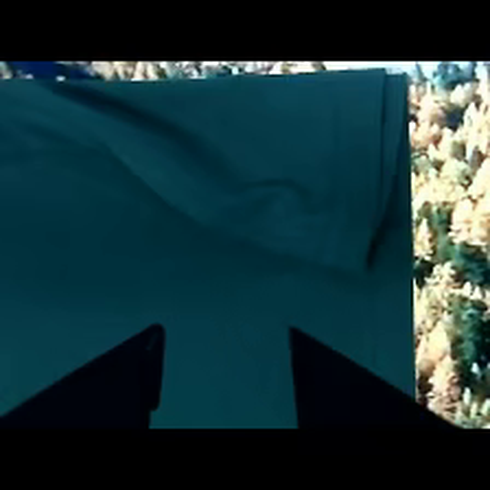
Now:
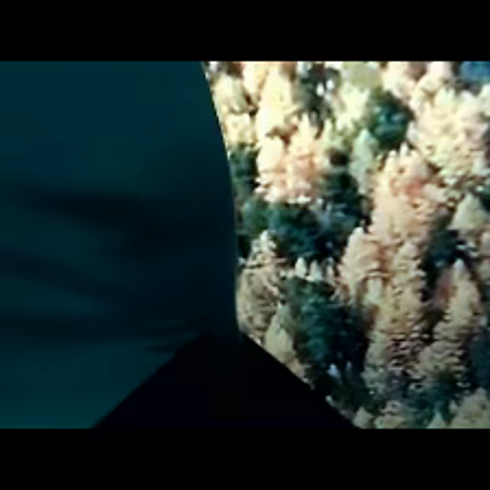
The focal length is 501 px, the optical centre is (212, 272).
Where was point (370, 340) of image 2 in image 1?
out of view
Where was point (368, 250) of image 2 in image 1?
out of view
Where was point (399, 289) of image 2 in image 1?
out of view
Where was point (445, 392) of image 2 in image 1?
out of view
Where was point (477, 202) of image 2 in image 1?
out of view
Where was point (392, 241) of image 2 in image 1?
out of view
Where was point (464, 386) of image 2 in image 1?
out of view
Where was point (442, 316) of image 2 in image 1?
out of view
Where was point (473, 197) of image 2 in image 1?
out of view
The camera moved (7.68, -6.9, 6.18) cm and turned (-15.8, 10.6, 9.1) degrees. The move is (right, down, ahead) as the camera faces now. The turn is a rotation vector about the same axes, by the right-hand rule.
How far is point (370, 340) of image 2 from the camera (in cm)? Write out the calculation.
Match in image 1: out of view, so can't triangulate
Depth ≈ 21.3 cm
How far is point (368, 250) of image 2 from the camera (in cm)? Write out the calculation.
Match in image 1: out of view, so can't triangulate
Depth ≈ 19.9 cm
